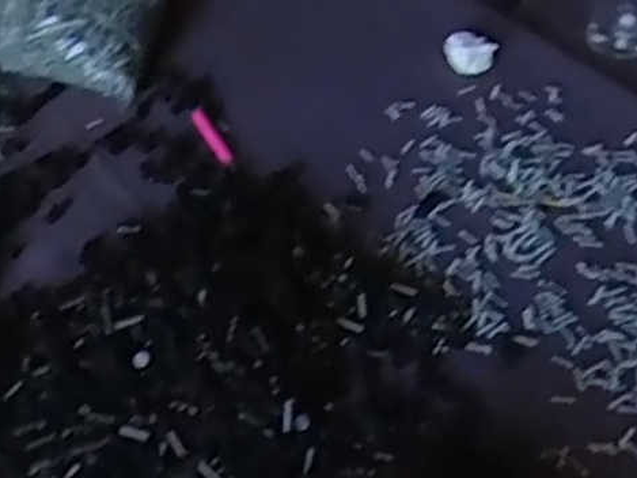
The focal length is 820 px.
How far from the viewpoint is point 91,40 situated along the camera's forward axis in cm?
67.5

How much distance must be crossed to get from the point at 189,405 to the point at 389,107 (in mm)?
311

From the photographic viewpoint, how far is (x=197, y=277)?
51.5 cm

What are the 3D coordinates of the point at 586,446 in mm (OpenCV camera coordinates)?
(153, 118, 469)

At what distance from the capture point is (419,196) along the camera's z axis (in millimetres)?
605

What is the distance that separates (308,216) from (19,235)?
8.22 inches

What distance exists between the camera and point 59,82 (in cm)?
69.9

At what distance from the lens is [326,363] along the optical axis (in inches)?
19.79

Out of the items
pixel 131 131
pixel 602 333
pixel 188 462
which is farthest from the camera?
pixel 131 131

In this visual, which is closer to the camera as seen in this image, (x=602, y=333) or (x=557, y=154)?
(x=602, y=333)

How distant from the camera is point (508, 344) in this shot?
517 mm

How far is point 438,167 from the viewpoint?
2.041ft

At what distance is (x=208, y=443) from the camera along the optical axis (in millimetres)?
466

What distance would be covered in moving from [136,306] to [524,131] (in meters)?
0.332

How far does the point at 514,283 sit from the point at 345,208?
0.426ft

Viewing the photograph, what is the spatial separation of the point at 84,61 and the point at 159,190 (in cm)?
14.5

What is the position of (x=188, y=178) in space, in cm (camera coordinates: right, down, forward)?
(-10.0, -4.6, 62.8)

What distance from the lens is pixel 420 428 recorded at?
18.85 inches

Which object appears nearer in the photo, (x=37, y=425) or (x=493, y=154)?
(x=37, y=425)

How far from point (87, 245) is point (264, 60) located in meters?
0.263

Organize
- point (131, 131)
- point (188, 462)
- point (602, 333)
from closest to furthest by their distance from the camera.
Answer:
point (188, 462) < point (602, 333) < point (131, 131)

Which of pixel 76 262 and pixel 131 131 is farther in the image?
pixel 131 131

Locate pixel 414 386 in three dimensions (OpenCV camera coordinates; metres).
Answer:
(0.059, 0.090, 0.501)
